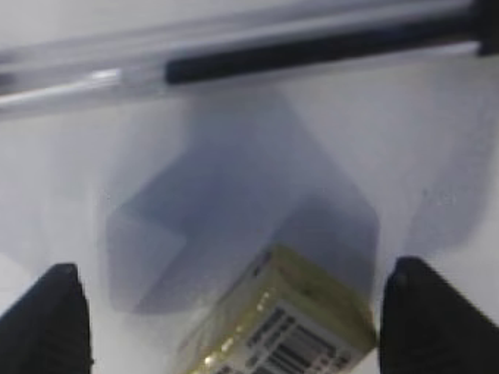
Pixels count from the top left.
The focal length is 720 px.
Need to align with the small yellow barcoded eraser: what's my horizontal and vertical correction? Use meters. Leave out the unit. Positive means right and down.
=> (+0.007, +0.013)
